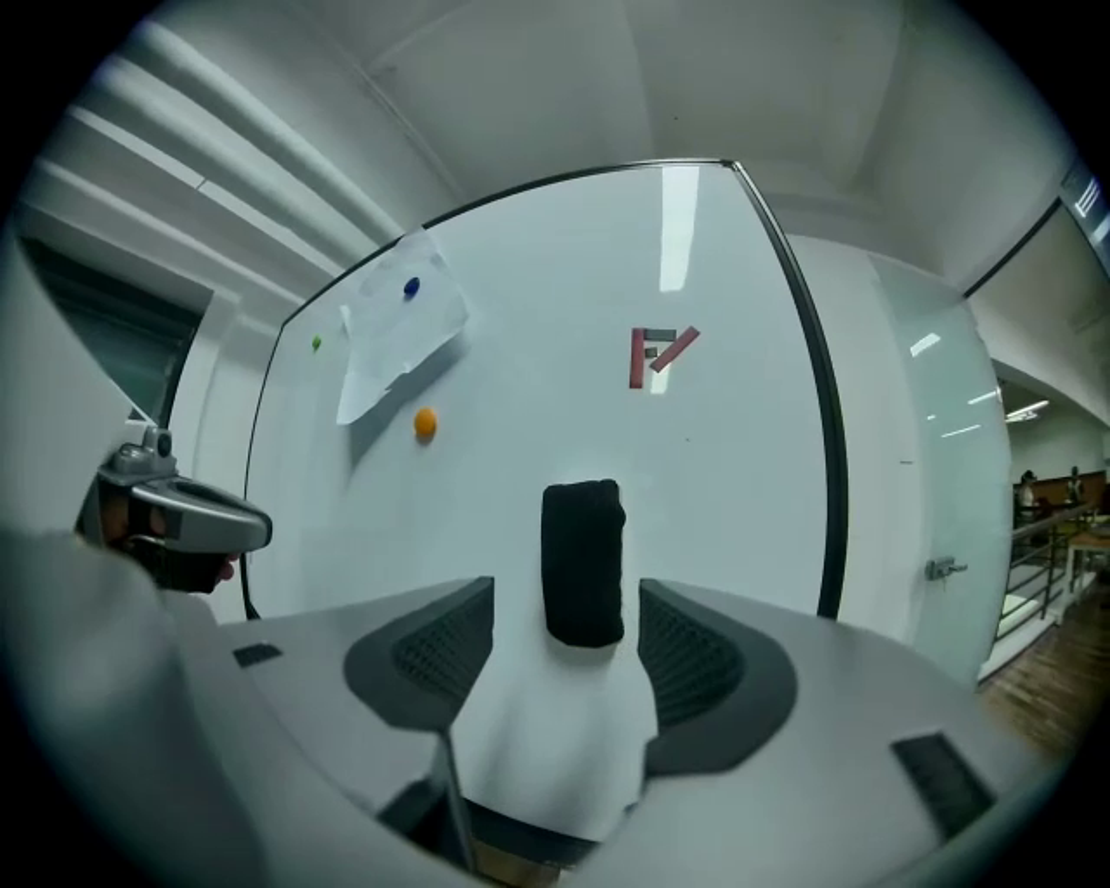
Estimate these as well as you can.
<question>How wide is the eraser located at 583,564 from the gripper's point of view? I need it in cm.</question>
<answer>5.4 centimetres</answer>
